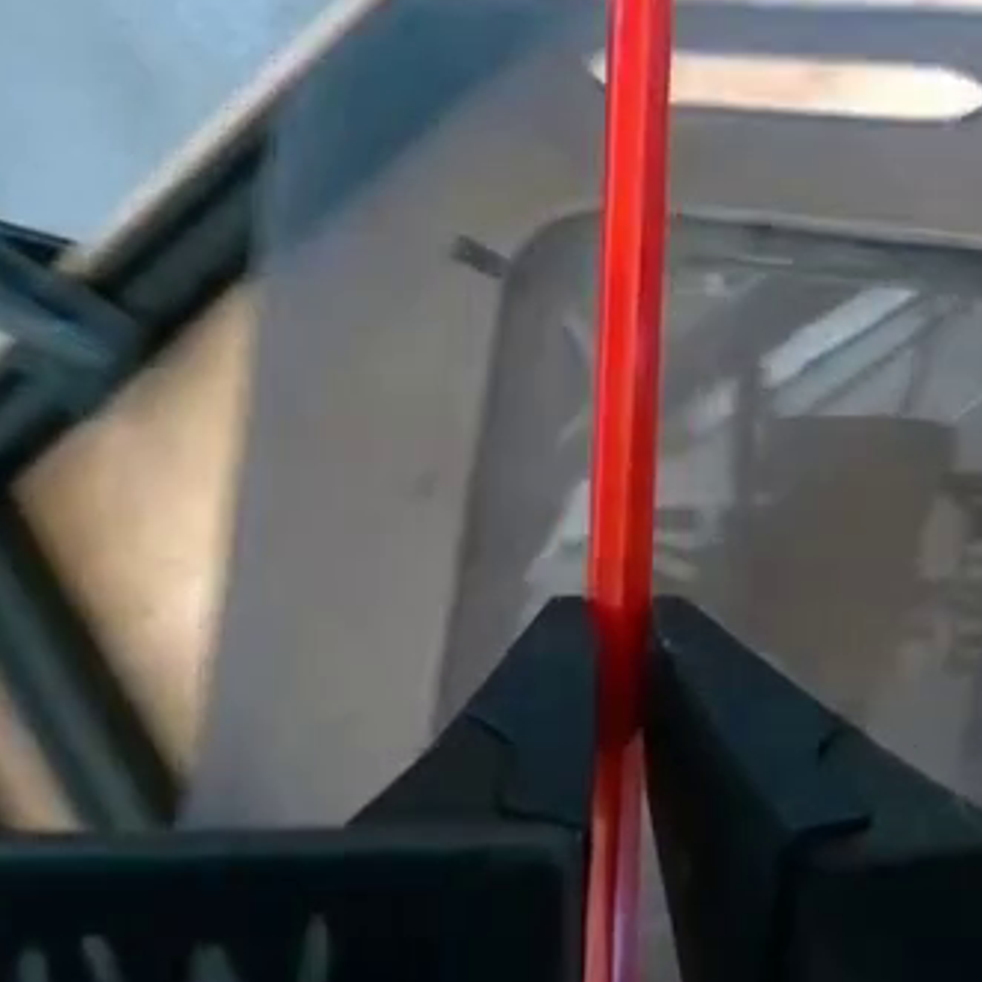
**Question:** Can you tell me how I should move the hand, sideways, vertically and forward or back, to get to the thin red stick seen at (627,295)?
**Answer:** Left 0.1 inches, then up 1.6 inches, then back 0.1 inches

